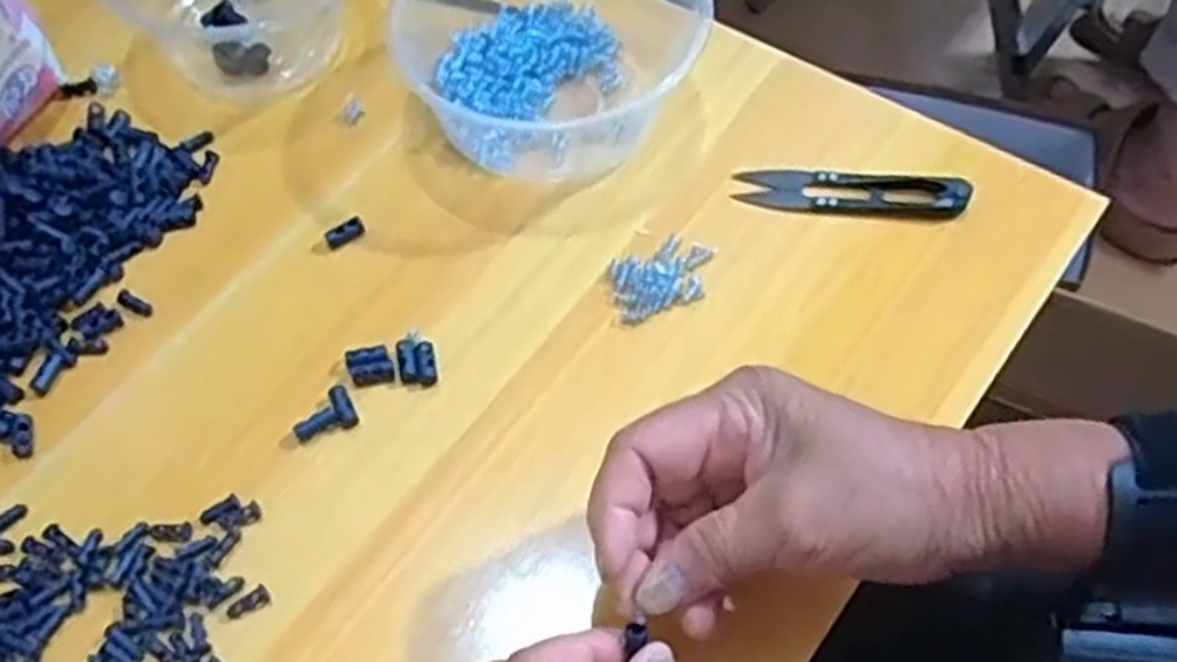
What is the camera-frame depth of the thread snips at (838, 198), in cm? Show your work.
Edge pixels: (734, 183), (973, 195)
Physical size across the line of sight ≈ 11.0 cm
Size in pixels = √((973 − 734)² + (195 − 183)²) = 239 px
Focal length ≈ 950 px
Depth = focal length × physical size / size in pixels = 950 × 11.0 / 239 = 43.7 cm
